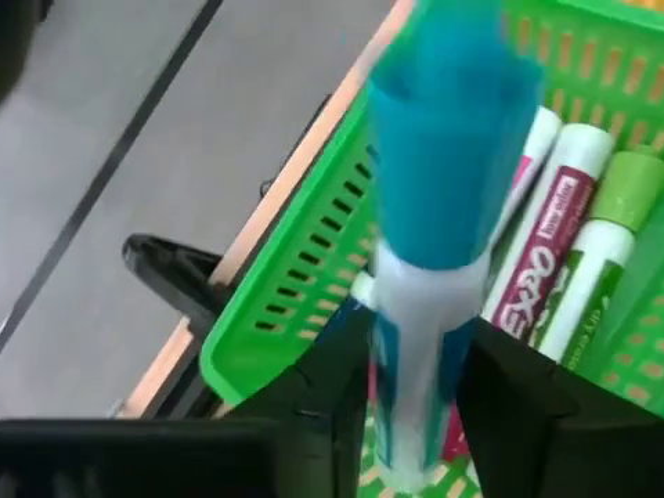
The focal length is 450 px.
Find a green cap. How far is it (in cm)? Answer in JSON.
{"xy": [637, 174], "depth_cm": 13.8}
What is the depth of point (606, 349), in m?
0.144
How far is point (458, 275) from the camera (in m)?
0.066
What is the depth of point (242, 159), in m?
1.357
